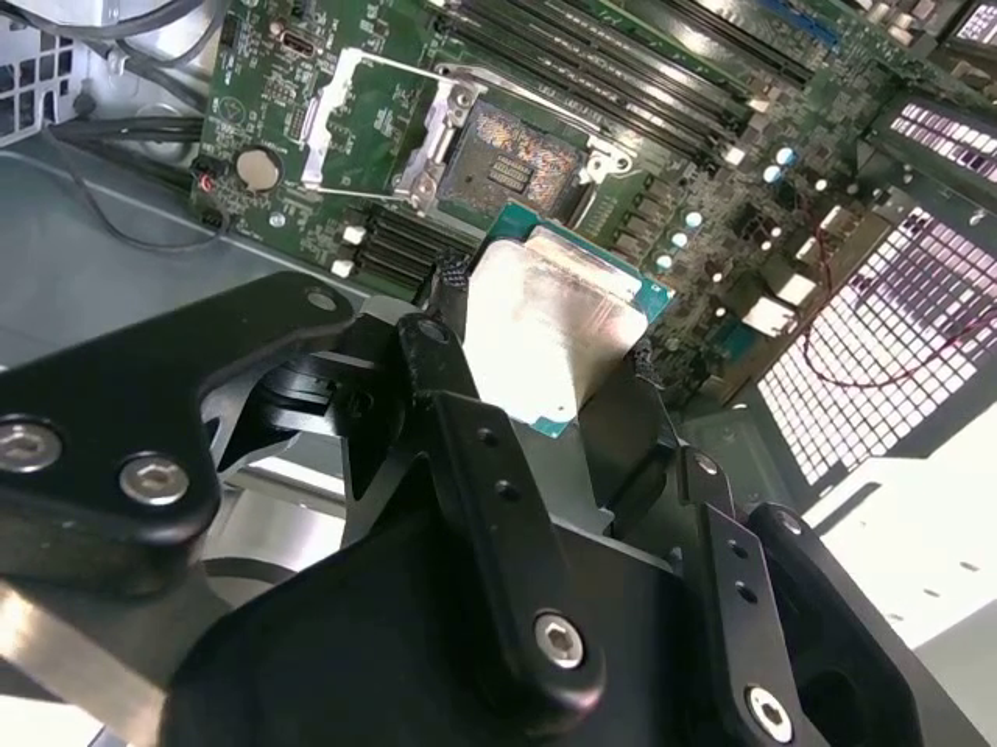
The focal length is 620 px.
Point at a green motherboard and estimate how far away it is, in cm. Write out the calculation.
Location: (687, 133)
Edges: (193, 199), (871, 199)
Apparent span = 871 - 193 = 678 px
Physical span ≈ 33.6 cm
Distance = focal length · physical span / apparent span = 620 · 33.6 / 678 = 30.7 cm
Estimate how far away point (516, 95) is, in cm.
28.0
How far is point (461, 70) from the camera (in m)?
0.28
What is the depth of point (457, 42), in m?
0.27
